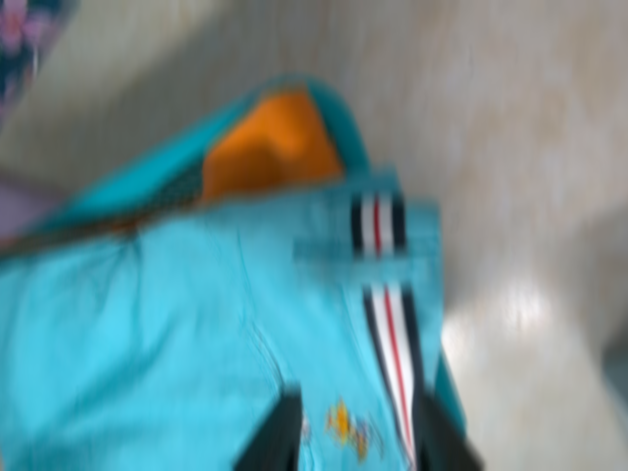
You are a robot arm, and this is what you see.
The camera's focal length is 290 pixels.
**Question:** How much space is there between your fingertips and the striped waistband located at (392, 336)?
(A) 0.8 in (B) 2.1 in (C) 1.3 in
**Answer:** (C) 1.3 in

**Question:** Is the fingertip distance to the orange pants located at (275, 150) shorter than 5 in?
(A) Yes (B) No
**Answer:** (A) Yes

